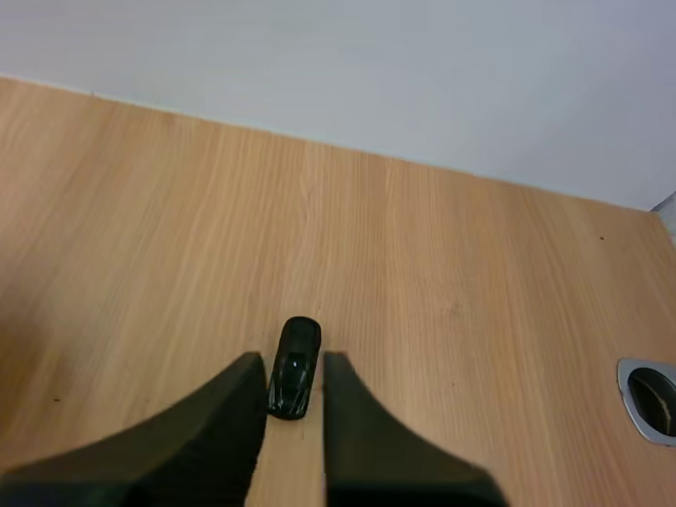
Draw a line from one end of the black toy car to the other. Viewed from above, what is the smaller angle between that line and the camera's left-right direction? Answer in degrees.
81°
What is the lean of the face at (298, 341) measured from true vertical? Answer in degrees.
80°
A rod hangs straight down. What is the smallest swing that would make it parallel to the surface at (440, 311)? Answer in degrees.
90°
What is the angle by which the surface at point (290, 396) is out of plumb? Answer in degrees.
75°
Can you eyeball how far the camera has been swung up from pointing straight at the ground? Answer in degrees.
35°
